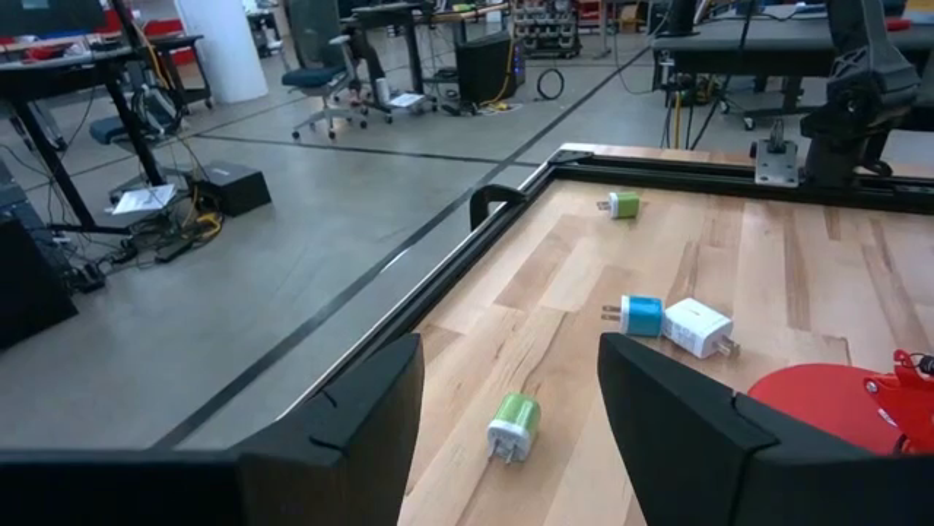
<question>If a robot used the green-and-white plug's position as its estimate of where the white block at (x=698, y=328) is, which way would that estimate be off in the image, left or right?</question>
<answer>Left.</answer>
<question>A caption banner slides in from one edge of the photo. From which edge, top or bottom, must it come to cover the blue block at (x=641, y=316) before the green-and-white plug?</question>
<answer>Top.</answer>
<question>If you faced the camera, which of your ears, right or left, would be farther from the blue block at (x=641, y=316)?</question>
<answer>Right.</answer>
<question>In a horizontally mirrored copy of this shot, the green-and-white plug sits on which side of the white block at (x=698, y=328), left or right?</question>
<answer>Right.</answer>
